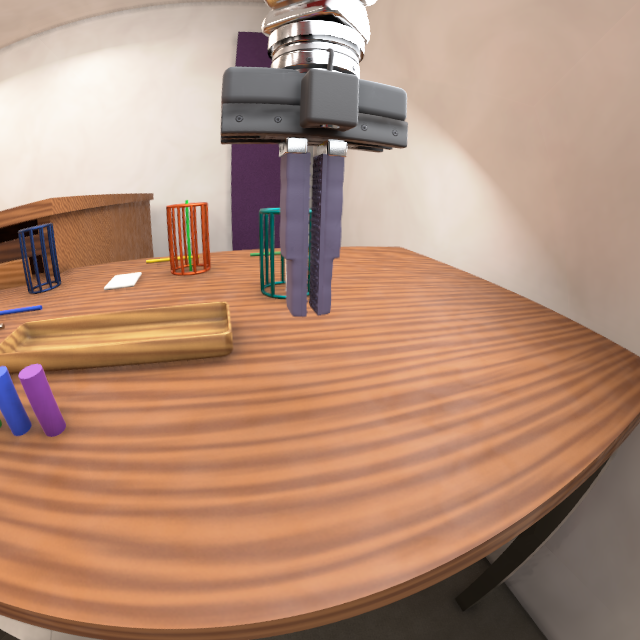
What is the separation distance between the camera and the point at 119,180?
63.68 inches

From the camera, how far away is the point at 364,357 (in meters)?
0.29

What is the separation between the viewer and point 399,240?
109.3cm

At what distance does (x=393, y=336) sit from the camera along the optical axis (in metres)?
0.34

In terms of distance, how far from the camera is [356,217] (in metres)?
1.42

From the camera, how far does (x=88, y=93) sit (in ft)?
4.23

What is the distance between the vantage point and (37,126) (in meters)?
1.23

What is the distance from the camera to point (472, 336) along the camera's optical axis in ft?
1.12

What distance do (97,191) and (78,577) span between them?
88.03 inches

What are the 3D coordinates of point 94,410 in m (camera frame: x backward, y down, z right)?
(-0.194, 0.070, -0.174)

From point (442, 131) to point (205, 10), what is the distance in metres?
1.97

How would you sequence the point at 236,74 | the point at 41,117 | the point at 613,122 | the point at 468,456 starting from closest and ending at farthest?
the point at 236,74, the point at 468,456, the point at 613,122, the point at 41,117

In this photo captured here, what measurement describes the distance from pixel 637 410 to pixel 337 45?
40.2 cm

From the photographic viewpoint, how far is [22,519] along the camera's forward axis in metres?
0.09

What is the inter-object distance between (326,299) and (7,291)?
0.77m

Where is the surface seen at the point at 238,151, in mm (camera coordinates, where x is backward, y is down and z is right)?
(-1764, -1069, -517)

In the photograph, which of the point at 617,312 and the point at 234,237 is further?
the point at 234,237

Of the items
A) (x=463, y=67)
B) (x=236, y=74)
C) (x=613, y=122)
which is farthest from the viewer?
(x=463, y=67)

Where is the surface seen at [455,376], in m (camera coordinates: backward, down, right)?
(-0.263, 0.051, 0.121)

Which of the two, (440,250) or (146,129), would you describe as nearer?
(440,250)

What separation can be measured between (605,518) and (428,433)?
615 millimetres

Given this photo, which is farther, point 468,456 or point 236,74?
point 468,456

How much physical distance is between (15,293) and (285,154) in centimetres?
69.7
